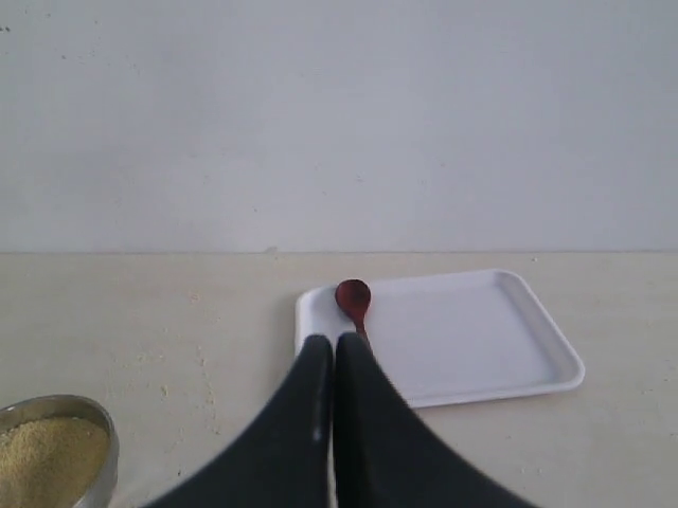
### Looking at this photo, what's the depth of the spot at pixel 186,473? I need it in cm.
About 42.5 cm from the camera.

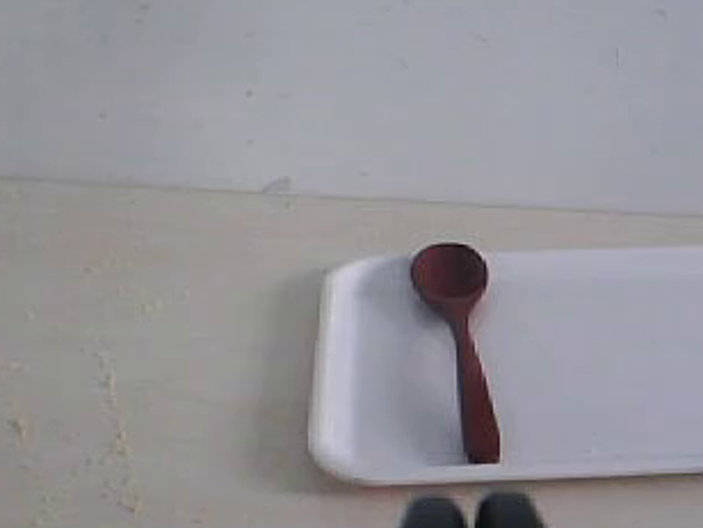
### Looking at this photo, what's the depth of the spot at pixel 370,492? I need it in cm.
About 45.6 cm from the camera.

